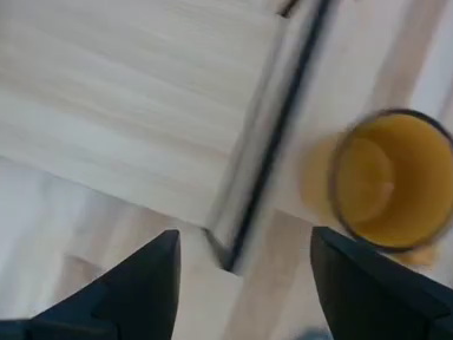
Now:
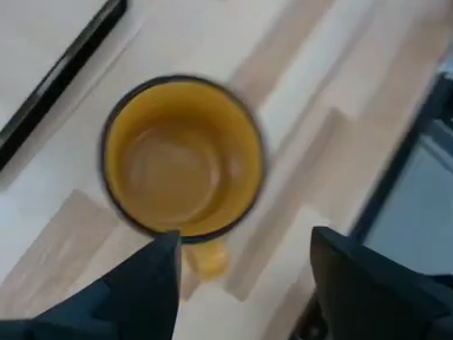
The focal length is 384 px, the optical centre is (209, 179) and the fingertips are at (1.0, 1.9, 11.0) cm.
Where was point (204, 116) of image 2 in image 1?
[392, 134]
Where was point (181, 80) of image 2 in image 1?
[385, 116]
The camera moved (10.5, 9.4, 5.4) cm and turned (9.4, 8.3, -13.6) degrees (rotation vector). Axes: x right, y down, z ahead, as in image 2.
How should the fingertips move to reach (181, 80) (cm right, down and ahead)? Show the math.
Match in image 1: (385, 116)
Lens distortion: small
With the camera's turn undone = (385, 116) rotated by (-9.4, -8.3, 13.6) degrees = (323, 215)
Shift in x = 323 - 181 = 142 px
Pixels from centre = 323 - 209 = 114 px
Depth = (focal length * move right - pixels from centre * move ahead) / shift = (384 * 10.5 - 114 * 5.4) / 142 = (4032 - 615.6) / 142 = 3416.4 / 142 = 24.1 cm
Right of the camera = (x - centre x) * depth / focal length = (181 - 209) * 24.1 / 384 = -1.8 cm
Down from the camera = (y - centre y) * depth / focal length = (80 - 179) * 24.1 / 384 = -6.2 cm
Offset = (right, down, depth) - fingertips = (-1.8, -6.2, 24.1) - (1.0, 1.9, 11.0) = (-2.8, -8.1, 13.1) cm
Between the fingers? no
